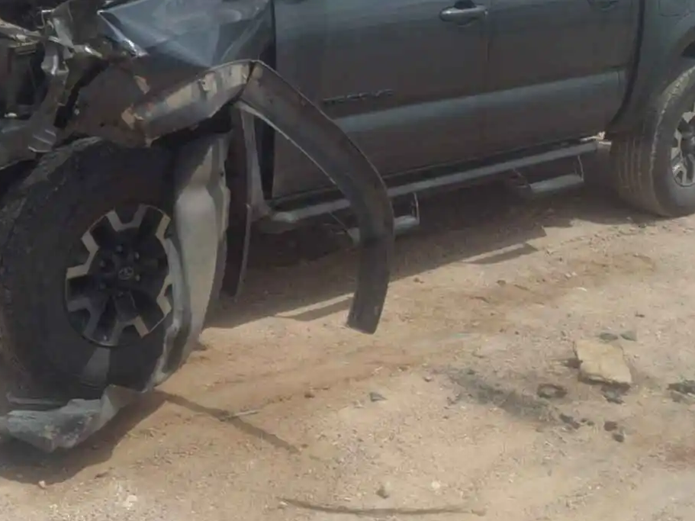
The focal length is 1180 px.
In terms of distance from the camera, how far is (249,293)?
5.20m

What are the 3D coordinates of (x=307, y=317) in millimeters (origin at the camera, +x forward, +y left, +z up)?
(4973, 171, -236)

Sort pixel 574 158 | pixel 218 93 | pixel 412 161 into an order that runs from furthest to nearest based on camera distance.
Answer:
pixel 574 158 → pixel 412 161 → pixel 218 93

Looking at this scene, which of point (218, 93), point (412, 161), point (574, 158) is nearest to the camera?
point (218, 93)

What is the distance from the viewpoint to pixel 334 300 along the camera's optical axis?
518cm

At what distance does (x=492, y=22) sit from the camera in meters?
5.09

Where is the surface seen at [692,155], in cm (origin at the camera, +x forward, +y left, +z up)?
(665, -189, 58)

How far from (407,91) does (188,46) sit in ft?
4.40

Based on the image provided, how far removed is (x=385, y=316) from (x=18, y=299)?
1.82 meters

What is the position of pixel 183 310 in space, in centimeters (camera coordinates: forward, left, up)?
(379, 53, -16)

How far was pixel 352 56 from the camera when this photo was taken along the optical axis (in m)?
4.54

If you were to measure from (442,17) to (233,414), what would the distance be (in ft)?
6.16

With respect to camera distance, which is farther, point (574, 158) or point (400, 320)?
point (574, 158)

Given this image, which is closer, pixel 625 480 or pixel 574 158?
pixel 625 480

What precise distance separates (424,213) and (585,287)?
110 centimetres

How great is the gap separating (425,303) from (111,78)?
2157 millimetres

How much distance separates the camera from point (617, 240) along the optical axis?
20.6ft

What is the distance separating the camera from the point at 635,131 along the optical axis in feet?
20.6

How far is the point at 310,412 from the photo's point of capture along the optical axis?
417 cm

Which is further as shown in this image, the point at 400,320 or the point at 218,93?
the point at 400,320

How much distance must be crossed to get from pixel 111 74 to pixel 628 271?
10.3 feet

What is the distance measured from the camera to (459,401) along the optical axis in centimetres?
434

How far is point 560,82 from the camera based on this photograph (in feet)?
18.3
